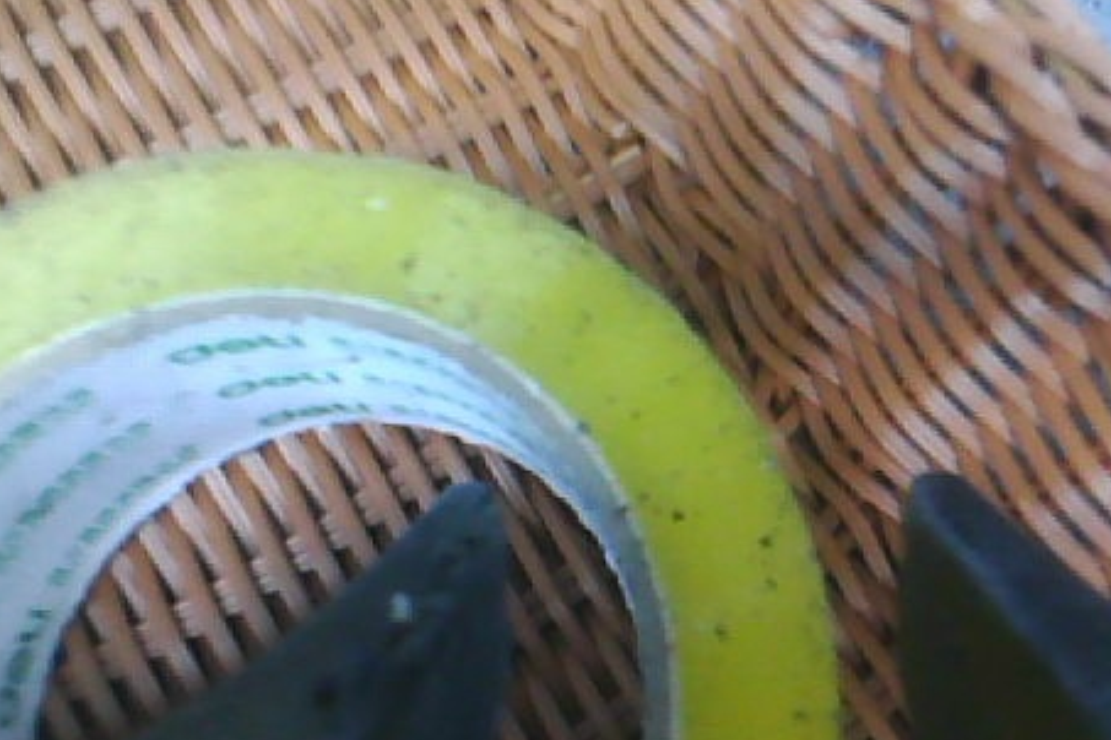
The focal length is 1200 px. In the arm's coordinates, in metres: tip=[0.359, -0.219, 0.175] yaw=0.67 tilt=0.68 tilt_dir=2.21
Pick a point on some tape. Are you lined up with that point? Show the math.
Tape: at (167, 314)
Spot straight below the gripper: (696, 622)
Offset right in the picture ≈ -0.054 m
Offset up in the picture ≈ 0.027 m
Picture right, in the arm's axes = (cos(yaw), sin(yaw)) = (cos(0.67), sin(0.67)) = (0.784, 0.621)
Picture up, in the arm's axes = (-sin(yaw), cos(yaw)) = (-0.621, 0.784)
Move = offset right · picture right + offset up · picture up = -0.054 · (0.784, 0.621) + 0.027 · (-0.621, 0.784) = (-0.059, -0.012) m
Goal = tip + move = (0.359, -0.219) + (-0.059, -0.012) = (0.300, -0.231) m
Distance to move = √((-0.059)² + (-0.012)²) = 0.060 m
Lined up (within 0.02 m)? 0.060 ≥ 0.02, so no
